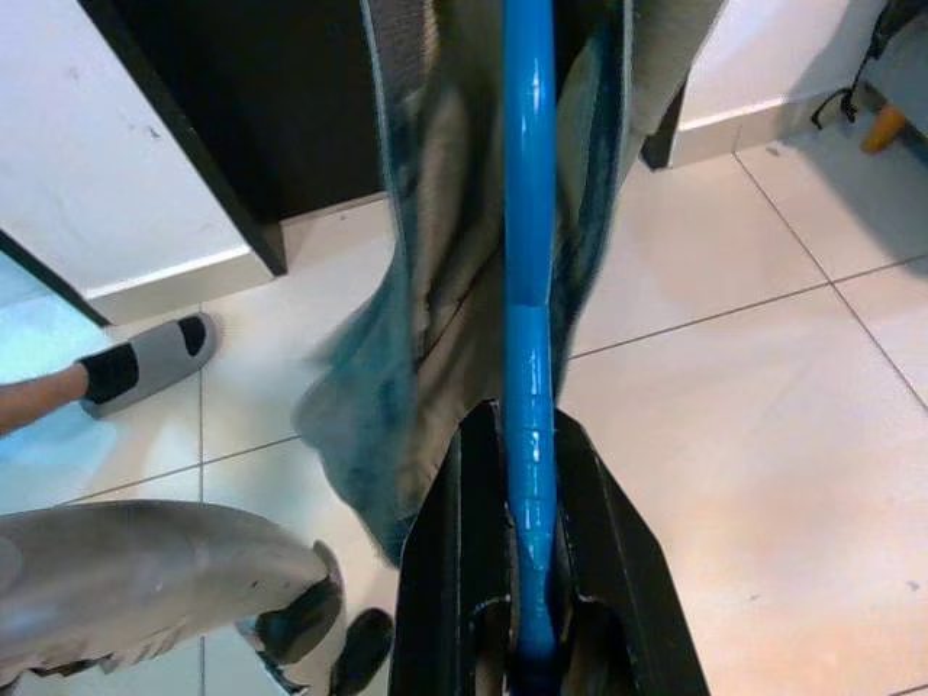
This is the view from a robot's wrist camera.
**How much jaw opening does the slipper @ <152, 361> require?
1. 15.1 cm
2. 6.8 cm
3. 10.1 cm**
3

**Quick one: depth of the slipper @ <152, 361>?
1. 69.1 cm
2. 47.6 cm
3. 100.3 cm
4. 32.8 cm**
3

